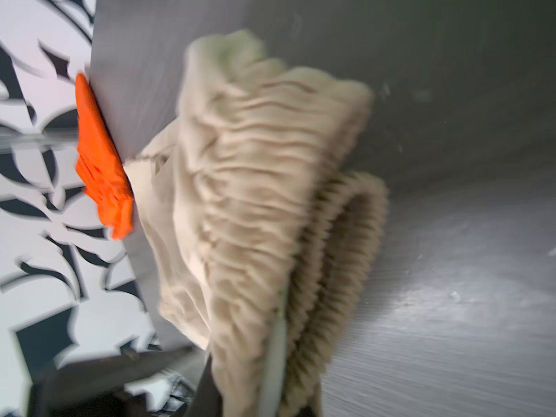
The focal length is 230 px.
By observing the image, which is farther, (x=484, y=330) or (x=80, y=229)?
(x=80, y=229)

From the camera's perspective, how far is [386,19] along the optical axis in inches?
4.81

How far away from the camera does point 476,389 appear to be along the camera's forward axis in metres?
0.14

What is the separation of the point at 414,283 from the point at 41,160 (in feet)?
3.21

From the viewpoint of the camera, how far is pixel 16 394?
532mm

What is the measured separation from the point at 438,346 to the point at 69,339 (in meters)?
0.88

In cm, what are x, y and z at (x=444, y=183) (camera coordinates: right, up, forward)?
(8.2, 1.2, 12.3)

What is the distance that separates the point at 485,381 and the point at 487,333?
0.03 metres

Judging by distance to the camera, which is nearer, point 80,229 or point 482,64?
point 482,64

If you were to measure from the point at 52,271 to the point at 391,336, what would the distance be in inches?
34.35

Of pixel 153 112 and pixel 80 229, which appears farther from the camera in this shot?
pixel 80 229

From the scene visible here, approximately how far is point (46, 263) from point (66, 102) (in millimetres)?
431

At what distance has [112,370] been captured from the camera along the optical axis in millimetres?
126

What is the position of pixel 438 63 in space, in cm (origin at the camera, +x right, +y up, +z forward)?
(7.3, 6.2, 11.4)

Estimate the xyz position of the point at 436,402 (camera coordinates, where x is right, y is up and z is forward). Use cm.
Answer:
(9.8, -11.3, 15.2)

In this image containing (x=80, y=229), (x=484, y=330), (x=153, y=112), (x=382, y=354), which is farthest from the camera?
(x=80, y=229)

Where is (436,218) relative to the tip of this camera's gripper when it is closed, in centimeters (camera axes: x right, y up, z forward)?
(9.1, 4.6, 3.5)

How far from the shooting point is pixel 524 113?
101 mm

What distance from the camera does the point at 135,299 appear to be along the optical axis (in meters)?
0.75

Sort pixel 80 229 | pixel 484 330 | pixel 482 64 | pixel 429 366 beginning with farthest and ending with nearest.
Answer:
pixel 80 229, pixel 429 366, pixel 484 330, pixel 482 64

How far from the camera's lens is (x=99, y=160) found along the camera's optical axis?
0.53m

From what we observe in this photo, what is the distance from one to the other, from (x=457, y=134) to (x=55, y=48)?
696mm

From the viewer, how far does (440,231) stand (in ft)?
0.42

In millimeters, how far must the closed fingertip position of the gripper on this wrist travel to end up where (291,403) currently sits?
27

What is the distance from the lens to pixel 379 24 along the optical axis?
125mm

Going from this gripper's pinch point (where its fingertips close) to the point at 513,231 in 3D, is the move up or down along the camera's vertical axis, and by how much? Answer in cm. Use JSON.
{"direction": "up", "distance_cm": 4.2}

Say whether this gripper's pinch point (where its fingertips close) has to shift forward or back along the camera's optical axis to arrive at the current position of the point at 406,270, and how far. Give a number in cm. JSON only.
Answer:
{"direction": "forward", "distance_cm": 5.1}
